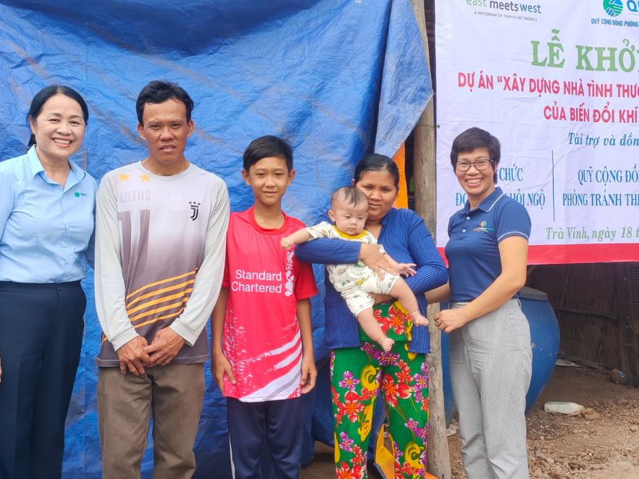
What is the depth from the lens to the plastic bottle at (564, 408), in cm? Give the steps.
Edges: (543, 406), (584, 409)
Actual span across the view ≈ 31.6 cm
Span in the image = √((584 − 543)² + (409 − 406)²) = 41 px
Focal length ≈ 650 px
Depth = focal length × actual span ÷ span in the image = 650 × 31.6 ÷ 41 = 501.0 cm
